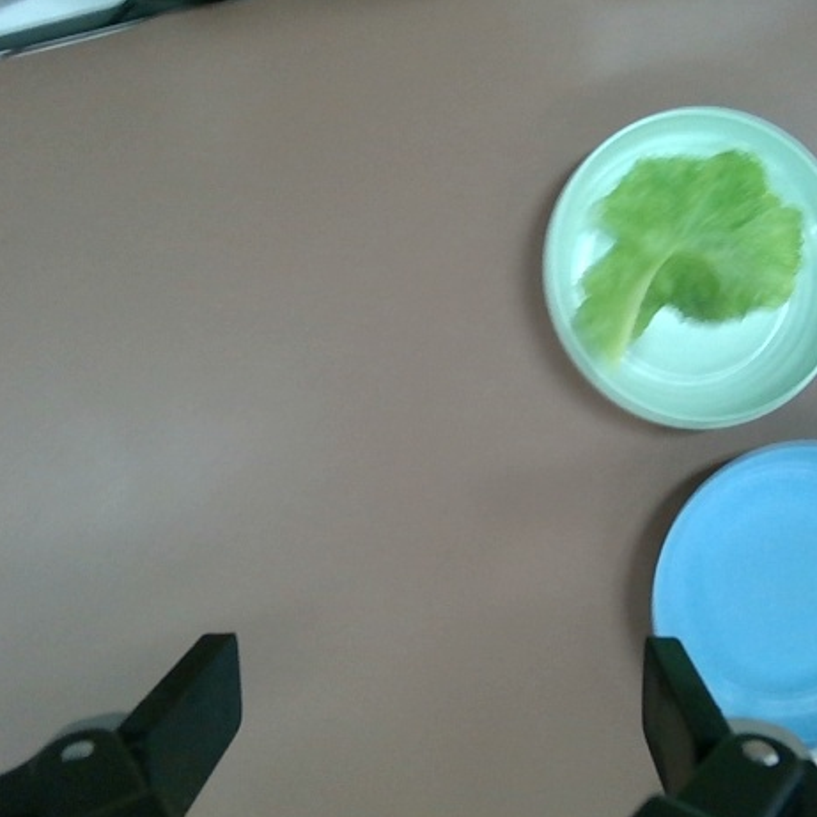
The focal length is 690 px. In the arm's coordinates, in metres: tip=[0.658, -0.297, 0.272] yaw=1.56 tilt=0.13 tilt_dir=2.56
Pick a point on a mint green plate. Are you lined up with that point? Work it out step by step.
Mint green plate: pixel (688, 373)
Spot straight below the gripper: (438, 522)
Offset right in the picture ≈ 0.162 m
Offset up in the picture ≈ 0.093 m
Picture right, in the arm's axes = (cos(yaw), sin(yaw)) = (cos(1.56), sin(1.56)) = (0.011, 1.000)
Picture up, in the arm's axes = (-sin(yaw), cos(yaw)) = (-1.000, 0.011)
Move = offset right × picture right + offset up × picture up = 0.162 × (0.011, 1.000) + 0.093 × (-1.000, 0.011) = (-0.091, 0.163) m
Goal = tip + move = (0.658, -0.297) + (-0.091, 0.163) = (0.567, -0.134) m
Distance to move = √((-0.091)² + 0.163²) = 0.187 m
Lined up (within 0.02 m)? 0.187 ≥ 0.02, so no
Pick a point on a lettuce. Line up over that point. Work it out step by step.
Lettuce: pixel (704, 240)
Spot straight below the gripper: (438, 522)
Offset right in the picture ≈ 0.169 m
Offset up in the picture ≈ 0.175 m
Picture right, in the arm's axes = (cos(yaw), sin(yaw)) = (cos(1.56), sin(1.56)) = (0.011, 1.000)
Picture up, in the arm's axes = (-sin(yaw), cos(yaw)) = (-1.000, 0.011)
Move = offset right × picture right + offset up × picture up = 0.169 × (0.011, 1.000) + 0.175 × (-1.000, 0.011) = (-0.173, 0.171) m
Goal = tip + move = (0.658, -0.297) + (-0.173, 0.171) = (0.485, -0.126) m
Distance to move = √((-0.173)² + 0.171²) = 0.243 m
Lined up to begin with (within 0.02 m)? 0.243 ≥ 0.02, so no
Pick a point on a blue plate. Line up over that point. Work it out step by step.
Blue plate: pixel (803, 583)
Spot straight below the gripper: (438, 522)
Offset right in the picture ≈ 0.240 m
Offset up in the picture ≈ -0.047 m
Picture right, in the arm's axes = (cos(yaw), sin(yaw)) = (cos(1.56), sin(1.56)) = (0.011, 1.000)
Picture up, in the arm's axes = (-sin(yaw), cos(yaw)) = (-1.000, 0.011)
Move = offset right × picture right + offset up × picture up = 0.240 × (0.011, 1.000) + (-0.047) × (-1.000, 0.011) = (0.050, 0.239) m
Goal = tip + move = (0.658, -0.297) + (0.050, 0.239) = (0.708, -0.058) m
Distance to move = √(0.050² + 0.239²) = 0.244 m
Lined up to begin with (within 0.02 m)? 0.244 ≥ 0.02, so no
